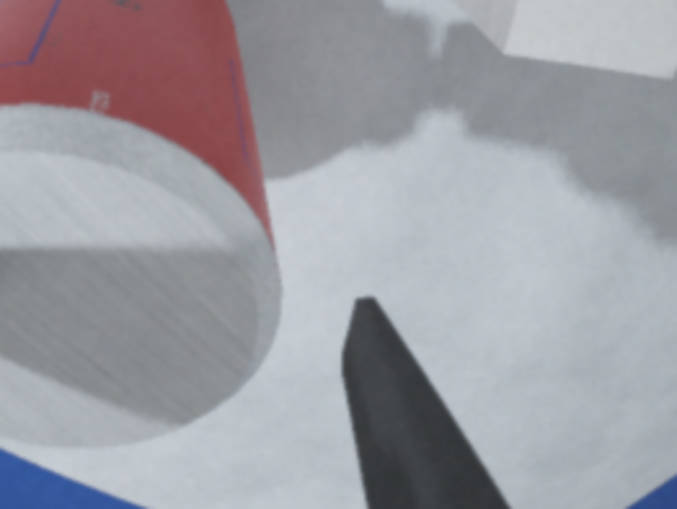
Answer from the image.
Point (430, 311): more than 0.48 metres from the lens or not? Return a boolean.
false
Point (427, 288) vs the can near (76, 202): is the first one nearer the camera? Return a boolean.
false
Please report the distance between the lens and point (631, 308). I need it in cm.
~30.6 centimetres
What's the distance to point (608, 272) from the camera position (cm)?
~28.6 centimetres
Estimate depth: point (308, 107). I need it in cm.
~20.9 centimetres
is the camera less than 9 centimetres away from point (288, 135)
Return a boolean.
false
